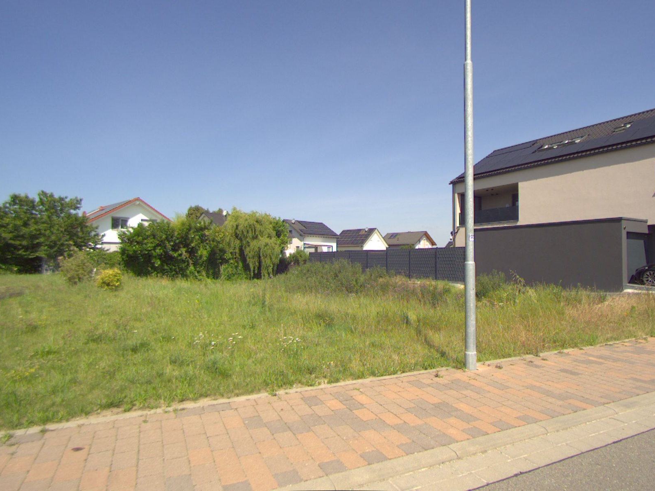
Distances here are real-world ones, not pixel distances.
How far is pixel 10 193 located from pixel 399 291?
2936cm

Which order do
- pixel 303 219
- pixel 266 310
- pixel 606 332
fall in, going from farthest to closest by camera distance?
pixel 303 219, pixel 266 310, pixel 606 332

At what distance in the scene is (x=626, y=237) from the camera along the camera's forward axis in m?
17.9

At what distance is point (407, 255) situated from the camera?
92.3ft

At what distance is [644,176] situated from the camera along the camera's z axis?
18131 millimetres

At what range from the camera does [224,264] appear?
40.1 m

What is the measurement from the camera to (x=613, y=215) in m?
17.0

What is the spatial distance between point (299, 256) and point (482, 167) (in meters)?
23.5

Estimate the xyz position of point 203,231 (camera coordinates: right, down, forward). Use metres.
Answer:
(-11.81, -1.26, 38.87)

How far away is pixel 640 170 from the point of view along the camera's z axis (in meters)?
18.2

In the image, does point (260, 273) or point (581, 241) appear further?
point (260, 273)

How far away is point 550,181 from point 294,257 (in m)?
29.8

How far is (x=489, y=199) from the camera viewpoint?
28.5 meters

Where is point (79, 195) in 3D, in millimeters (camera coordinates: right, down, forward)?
(-20793, -4053, 34668)

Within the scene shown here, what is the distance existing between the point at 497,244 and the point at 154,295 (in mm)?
17880

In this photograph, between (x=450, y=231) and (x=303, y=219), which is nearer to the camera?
(x=450, y=231)

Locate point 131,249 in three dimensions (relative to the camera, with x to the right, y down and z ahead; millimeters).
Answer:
(-16223, 359, 33985)

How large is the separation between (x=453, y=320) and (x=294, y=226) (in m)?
66.6

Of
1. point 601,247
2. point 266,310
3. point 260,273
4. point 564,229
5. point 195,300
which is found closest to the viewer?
point 266,310

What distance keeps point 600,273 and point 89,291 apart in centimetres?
1982

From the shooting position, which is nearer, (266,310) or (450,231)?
(266,310)

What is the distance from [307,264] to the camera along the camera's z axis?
36.1 m

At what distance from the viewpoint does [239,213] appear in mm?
40806
